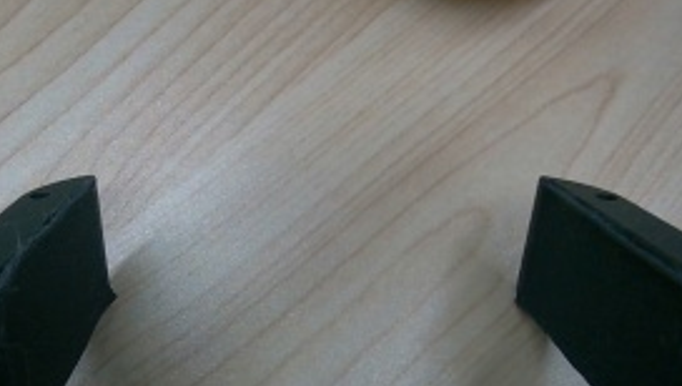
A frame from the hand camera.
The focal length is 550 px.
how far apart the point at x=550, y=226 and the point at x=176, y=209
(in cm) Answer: 7.1 centimetres
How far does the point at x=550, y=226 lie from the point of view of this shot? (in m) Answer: That's 0.091 metres.
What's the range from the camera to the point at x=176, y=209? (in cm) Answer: Somewhere near 11.1 centimetres.
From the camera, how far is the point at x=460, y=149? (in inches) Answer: The point at x=460, y=149 sits about 4.9 inches away.
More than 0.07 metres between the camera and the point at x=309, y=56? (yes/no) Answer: Yes
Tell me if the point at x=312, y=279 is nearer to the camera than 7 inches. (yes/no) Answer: Yes
